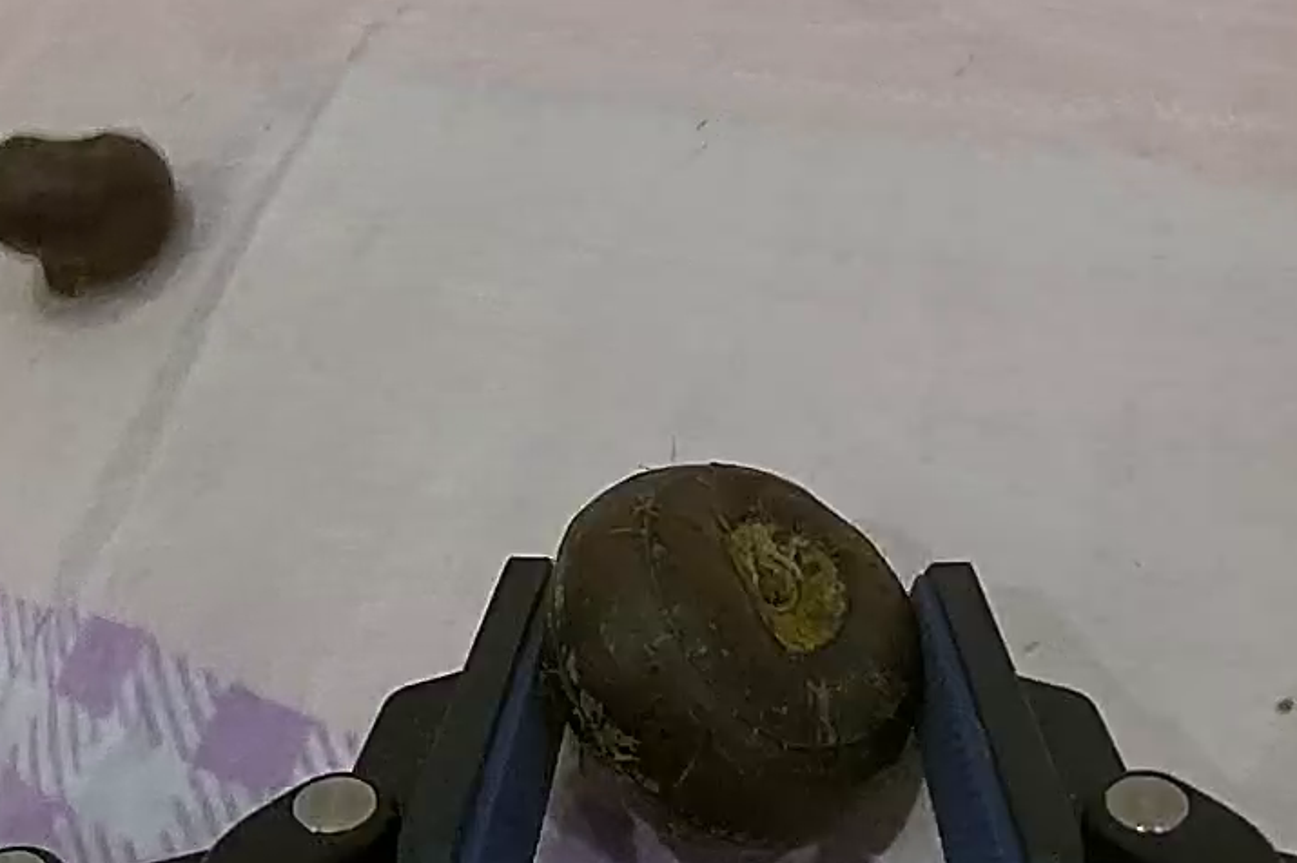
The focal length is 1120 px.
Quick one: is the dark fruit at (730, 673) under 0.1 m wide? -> Yes.
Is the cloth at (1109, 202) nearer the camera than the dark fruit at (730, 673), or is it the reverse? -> Going with the dark fruit.
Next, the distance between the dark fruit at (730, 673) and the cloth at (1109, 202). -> Roughly 10.7 cm.
